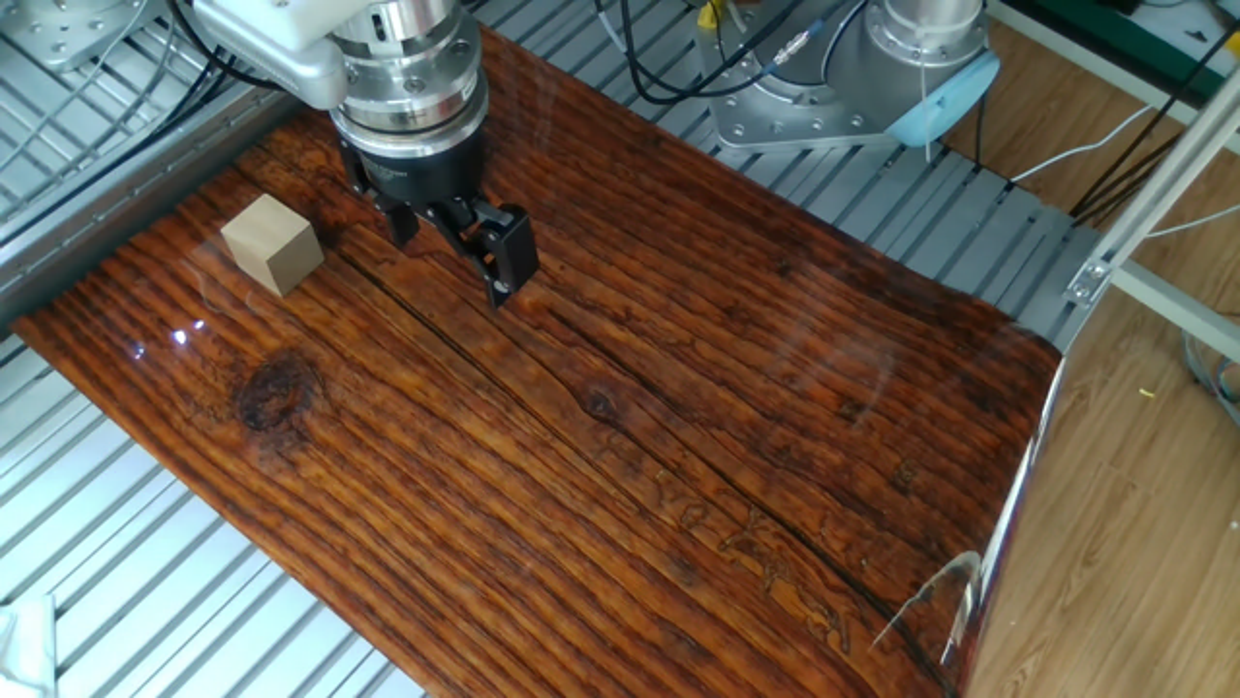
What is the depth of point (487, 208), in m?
0.55
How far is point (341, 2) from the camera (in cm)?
42.0
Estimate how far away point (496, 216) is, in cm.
54.2
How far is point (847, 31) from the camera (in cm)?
89.1
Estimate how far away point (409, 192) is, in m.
0.52
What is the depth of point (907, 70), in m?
0.84
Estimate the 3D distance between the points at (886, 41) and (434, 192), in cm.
51.1
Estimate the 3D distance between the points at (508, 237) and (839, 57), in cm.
51.4
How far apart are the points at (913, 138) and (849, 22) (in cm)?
13.2
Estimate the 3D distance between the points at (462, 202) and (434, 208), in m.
0.02
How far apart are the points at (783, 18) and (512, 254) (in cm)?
52.9
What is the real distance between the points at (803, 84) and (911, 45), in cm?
17.9
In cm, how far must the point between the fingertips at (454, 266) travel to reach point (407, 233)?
4.4
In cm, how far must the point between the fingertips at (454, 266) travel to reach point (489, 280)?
6.7
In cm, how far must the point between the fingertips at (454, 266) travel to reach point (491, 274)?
7.3
